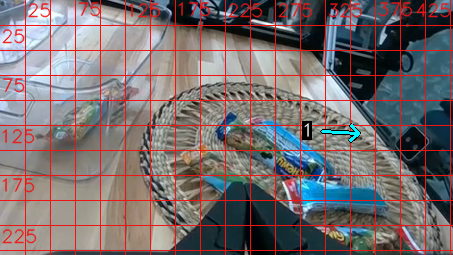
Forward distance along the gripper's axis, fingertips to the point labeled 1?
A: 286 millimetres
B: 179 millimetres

A

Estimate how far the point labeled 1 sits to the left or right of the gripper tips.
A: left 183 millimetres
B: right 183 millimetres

B

